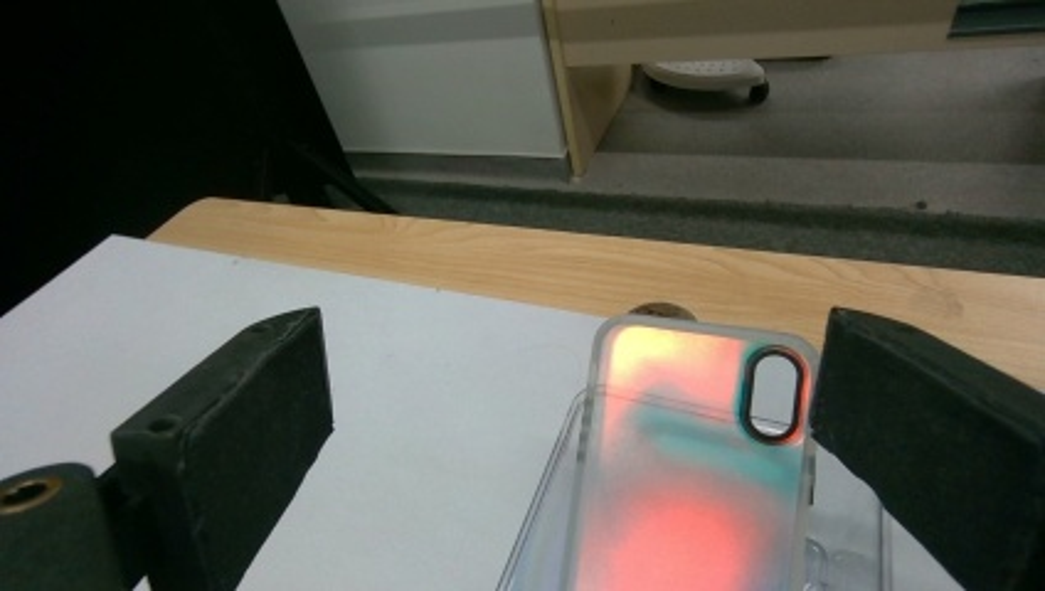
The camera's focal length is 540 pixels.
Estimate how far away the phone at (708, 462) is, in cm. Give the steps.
Actual span ~ 7.4 cm
Endpoints: (578, 449), (811, 473)
Span in the image = sqrt((811 - 578)**2 + (473 - 449)**2) = 234 px
Depth = focal length * actual span / span in the image = 540 * 7.4 / 234 = 17.1 cm
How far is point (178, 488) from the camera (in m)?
0.055
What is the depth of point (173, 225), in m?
0.574
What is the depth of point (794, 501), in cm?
16.2
